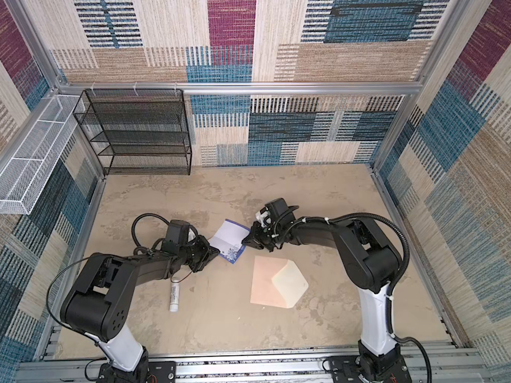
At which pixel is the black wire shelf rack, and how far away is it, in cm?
(133, 130), 111.6 cm
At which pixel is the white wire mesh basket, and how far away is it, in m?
(49, 135), 0.849 m
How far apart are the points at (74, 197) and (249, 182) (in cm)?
66.9
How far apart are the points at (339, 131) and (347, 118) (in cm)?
6.1
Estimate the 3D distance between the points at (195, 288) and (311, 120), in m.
0.74
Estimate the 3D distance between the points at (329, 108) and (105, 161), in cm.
92.4
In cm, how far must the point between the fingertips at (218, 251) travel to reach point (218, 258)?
2.4
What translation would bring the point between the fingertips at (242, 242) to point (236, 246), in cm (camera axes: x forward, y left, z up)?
-0.6, 2.1, -1.5
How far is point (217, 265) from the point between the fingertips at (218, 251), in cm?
4.9
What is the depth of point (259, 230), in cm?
92.0
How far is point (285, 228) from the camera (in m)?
0.80
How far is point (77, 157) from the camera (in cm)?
109.5
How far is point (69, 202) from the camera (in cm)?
102.5
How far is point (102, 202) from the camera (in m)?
1.13
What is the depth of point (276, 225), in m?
0.82
